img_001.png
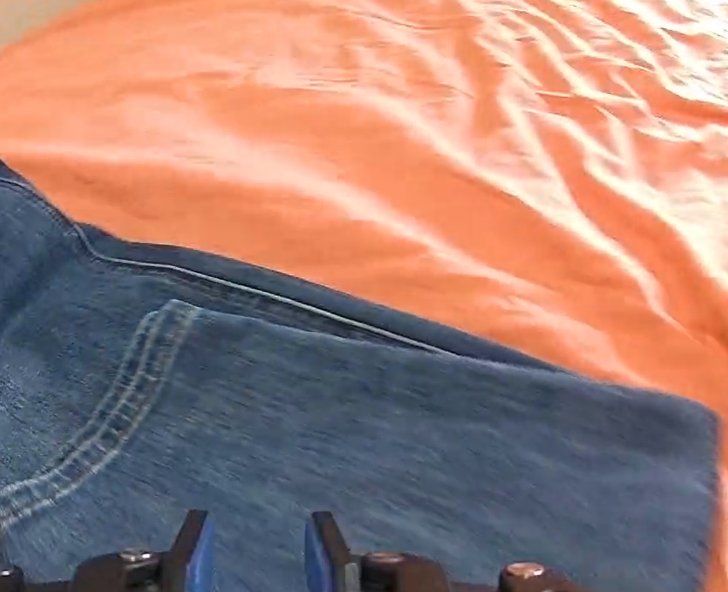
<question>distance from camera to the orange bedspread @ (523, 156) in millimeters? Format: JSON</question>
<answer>{"estimate_mm": 413}</answer>
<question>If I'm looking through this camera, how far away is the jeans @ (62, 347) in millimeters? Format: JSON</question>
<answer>{"estimate_mm": 317}</answer>
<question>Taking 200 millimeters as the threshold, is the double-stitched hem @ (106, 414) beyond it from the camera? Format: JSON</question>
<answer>{"estimate": true}</answer>
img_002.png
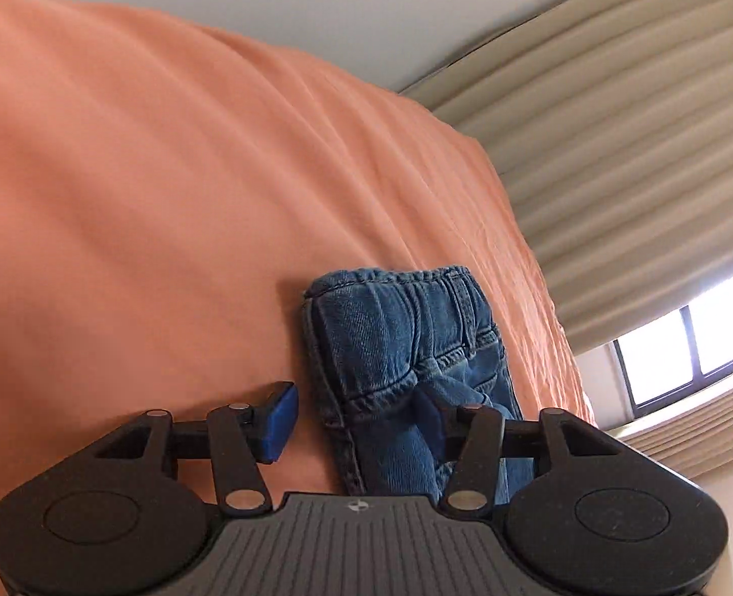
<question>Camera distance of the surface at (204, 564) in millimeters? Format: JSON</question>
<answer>{"estimate_mm": 42}</answer>
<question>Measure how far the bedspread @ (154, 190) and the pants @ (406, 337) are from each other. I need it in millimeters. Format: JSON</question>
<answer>{"estimate_mm": 115}</answer>
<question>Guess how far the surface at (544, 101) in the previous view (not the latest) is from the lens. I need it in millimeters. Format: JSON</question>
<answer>{"estimate_mm": 480}</answer>
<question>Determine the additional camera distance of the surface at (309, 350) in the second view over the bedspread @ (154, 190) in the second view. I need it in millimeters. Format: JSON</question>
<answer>{"estimate_mm": 30}</answer>
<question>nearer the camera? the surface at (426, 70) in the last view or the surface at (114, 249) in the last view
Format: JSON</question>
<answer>{"estimate": "surface at (114, 249) in the last view"}</answer>
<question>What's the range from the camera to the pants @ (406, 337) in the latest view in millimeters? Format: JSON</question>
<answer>{"estimate_mm": 157}</answer>
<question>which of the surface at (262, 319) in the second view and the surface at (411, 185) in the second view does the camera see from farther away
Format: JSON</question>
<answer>{"estimate": "surface at (411, 185) in the second view"}</answer>
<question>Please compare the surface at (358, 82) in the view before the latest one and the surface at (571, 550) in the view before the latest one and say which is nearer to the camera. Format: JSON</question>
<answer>{"estimate": "surface at (571, 550) in the view before the latest one"}</answer>
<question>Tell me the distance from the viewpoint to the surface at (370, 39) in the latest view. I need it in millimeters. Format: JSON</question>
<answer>{"estimate_mm": 1009}</answer>
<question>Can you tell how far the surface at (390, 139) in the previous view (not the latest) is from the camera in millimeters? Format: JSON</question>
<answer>{"estimate_mm": 431}</answer>
